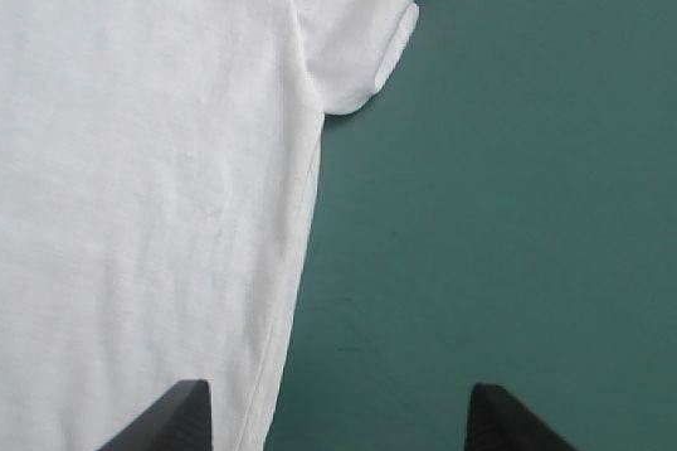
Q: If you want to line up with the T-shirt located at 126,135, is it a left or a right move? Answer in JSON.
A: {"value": "left"}
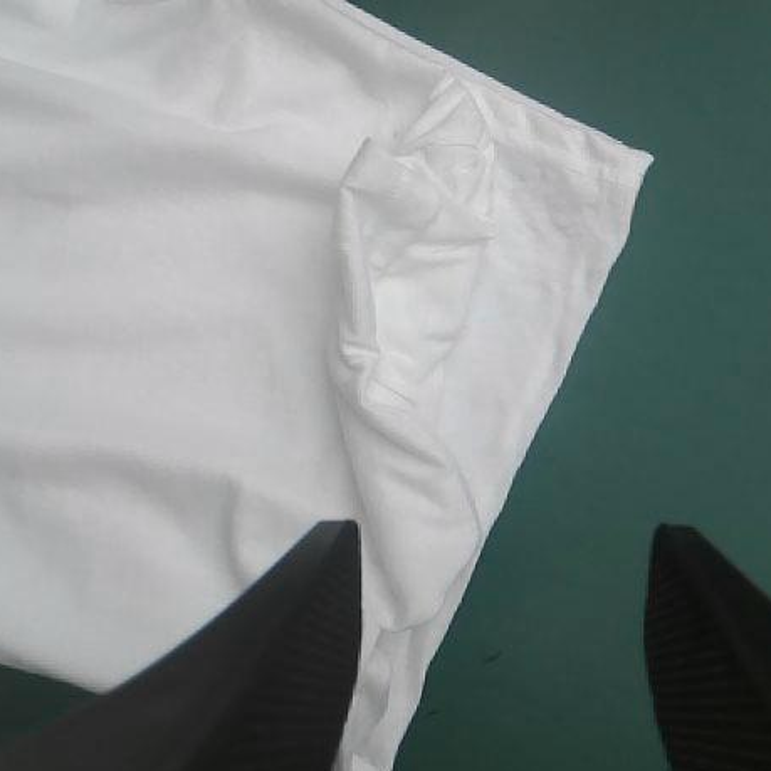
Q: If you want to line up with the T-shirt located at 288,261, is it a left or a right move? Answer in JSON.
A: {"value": "left"}
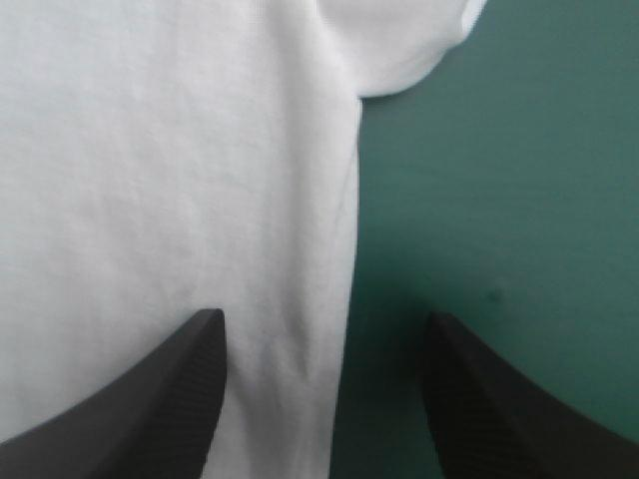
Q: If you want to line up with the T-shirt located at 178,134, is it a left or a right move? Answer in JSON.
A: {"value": "left"}
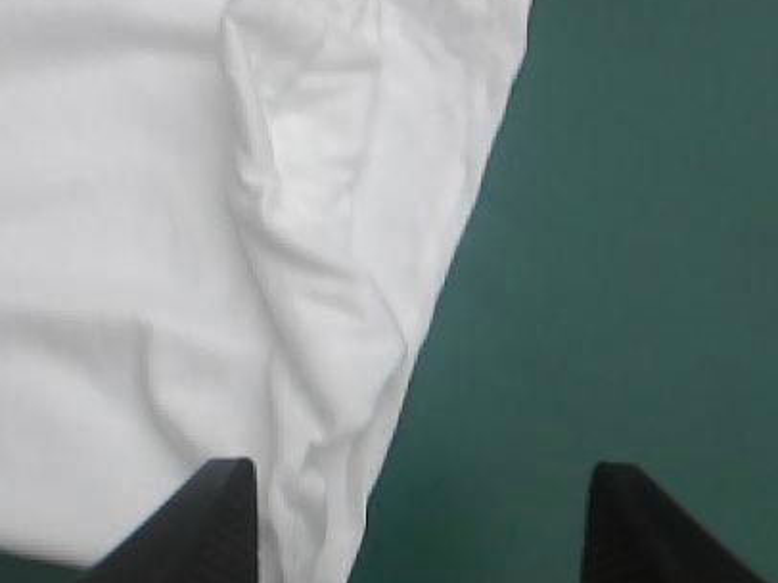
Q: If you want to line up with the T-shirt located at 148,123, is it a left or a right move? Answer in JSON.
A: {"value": "left"}
